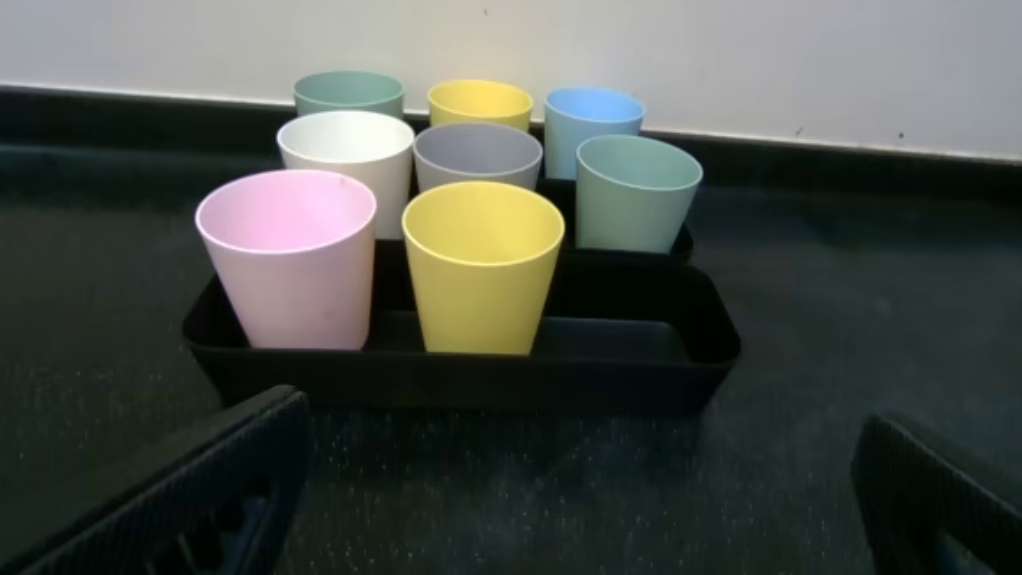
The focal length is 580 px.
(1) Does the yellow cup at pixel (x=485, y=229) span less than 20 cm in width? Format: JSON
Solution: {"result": true}
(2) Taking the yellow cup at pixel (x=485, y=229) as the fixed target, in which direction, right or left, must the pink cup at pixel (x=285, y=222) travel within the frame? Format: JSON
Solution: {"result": "right"}
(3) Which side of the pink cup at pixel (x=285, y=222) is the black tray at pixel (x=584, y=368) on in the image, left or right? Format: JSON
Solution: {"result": "right"}
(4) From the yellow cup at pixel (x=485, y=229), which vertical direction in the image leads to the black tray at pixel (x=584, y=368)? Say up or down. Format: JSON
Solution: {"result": "down"}
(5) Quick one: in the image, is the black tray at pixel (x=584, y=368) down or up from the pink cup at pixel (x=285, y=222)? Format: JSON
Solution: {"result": "down"}
